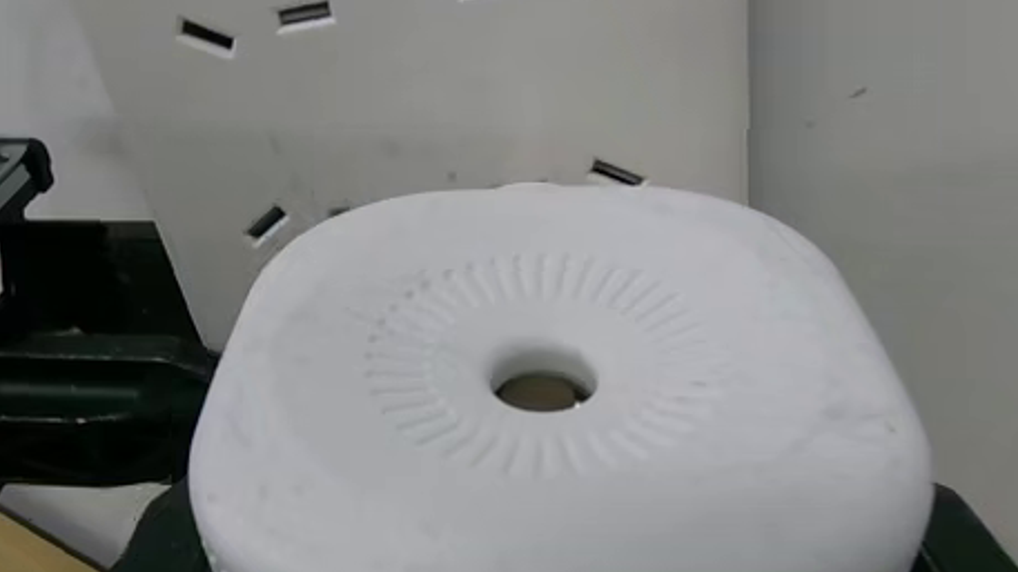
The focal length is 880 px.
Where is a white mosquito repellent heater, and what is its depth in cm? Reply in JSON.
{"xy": [562, 472], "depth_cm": 6.3}
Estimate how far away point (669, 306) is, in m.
0.077
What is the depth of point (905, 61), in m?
0.133
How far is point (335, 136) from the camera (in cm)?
11.1
